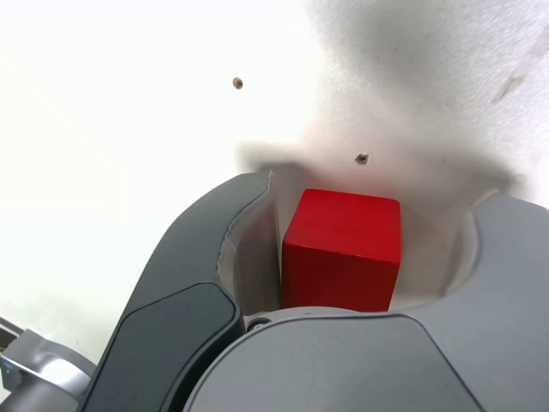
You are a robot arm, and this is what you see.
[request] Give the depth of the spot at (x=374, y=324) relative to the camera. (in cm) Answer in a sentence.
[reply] In this image, the depth of the spot at (x=374, y=324) is roughly 5.8 cm.
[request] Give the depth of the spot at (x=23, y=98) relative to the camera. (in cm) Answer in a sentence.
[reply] In this image, the depth of the spot at (x=23, y=98) is roughly 17.1 cm.
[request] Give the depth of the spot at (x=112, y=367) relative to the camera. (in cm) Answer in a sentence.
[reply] In this image, the depth of the spot at (x=112, y=367) is roughly 6.1 cm.
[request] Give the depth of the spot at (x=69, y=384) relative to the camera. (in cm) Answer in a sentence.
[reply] In this image, the depth of the spot at (x=69, y=384) is roughly 31.5 cm.
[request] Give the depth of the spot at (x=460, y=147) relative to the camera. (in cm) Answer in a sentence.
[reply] In this image, the depth of the spot at (x=460, y=147) is roughly 12.2 cm.
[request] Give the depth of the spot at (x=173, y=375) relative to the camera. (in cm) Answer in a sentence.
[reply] In this image, the depth of the spot at (x=173, y=375) is roughly 5.8 cm.
